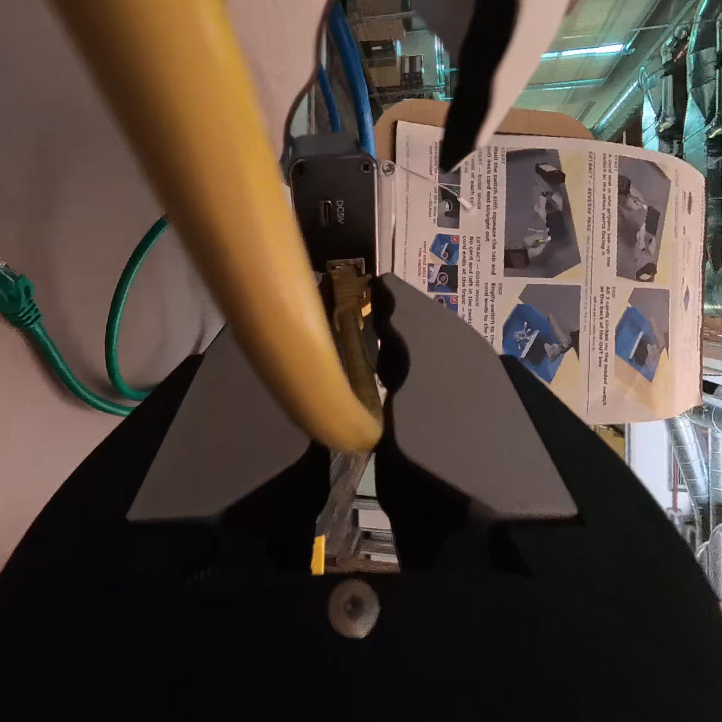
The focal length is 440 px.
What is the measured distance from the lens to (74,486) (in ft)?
0.234

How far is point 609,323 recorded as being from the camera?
1.441ft

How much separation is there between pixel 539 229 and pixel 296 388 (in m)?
0.424

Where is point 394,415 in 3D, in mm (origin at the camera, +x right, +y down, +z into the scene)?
(6, 9, 82)

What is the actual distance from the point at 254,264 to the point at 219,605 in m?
0.040

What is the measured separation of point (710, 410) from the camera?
2.787 m

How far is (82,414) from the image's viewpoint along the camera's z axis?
248 mm

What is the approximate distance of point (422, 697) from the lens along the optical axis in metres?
0.049

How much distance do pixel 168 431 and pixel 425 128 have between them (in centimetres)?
38.9

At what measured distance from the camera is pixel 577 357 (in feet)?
1.432

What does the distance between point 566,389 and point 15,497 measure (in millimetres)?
429

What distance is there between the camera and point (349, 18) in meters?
3.029

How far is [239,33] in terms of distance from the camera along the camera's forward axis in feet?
0.250

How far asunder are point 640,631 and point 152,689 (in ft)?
0.179

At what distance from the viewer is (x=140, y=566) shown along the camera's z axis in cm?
6.2

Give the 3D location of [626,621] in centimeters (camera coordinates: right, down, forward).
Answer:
(3.2, 3.0, 5.7)

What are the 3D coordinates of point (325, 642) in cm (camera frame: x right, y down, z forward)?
(-0.4, 3.0, 5.2)
